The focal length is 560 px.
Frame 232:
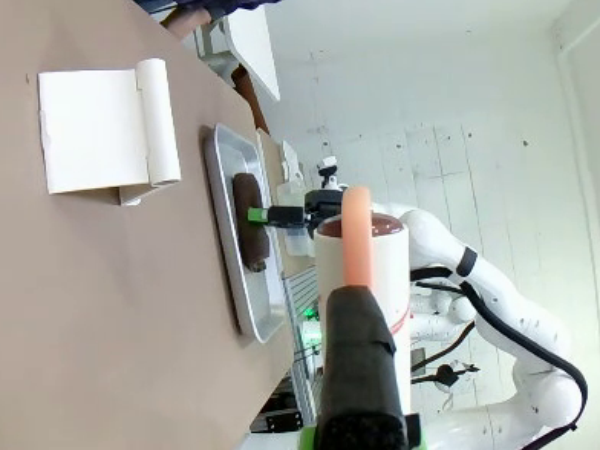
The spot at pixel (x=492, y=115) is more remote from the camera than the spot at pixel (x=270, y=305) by 2.623 m.
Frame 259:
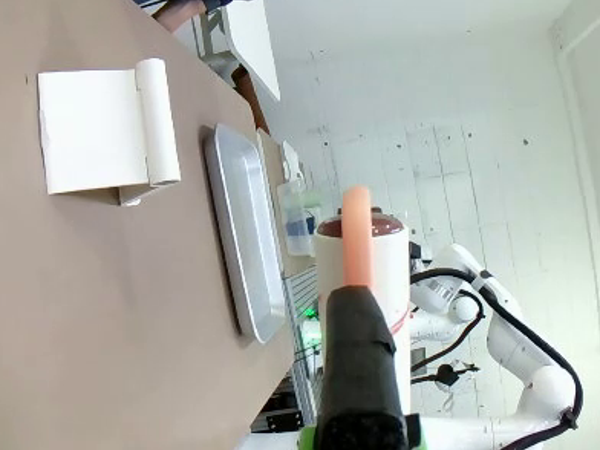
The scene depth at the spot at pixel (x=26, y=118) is 0.392 m.
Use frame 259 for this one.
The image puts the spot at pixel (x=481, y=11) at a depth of 3.340 m.
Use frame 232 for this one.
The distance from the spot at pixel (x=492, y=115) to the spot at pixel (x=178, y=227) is 3.450 m.
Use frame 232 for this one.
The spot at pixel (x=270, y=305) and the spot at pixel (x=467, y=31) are 3.238 m apart.
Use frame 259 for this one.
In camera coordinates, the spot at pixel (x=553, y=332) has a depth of 3.608 m.
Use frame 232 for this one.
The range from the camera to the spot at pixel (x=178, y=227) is 0.680 m.
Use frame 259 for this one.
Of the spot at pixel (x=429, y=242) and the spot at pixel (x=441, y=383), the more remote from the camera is the spot at pixel (x=429, y=242).
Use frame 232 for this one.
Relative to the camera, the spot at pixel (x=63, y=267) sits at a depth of 0.411 m.
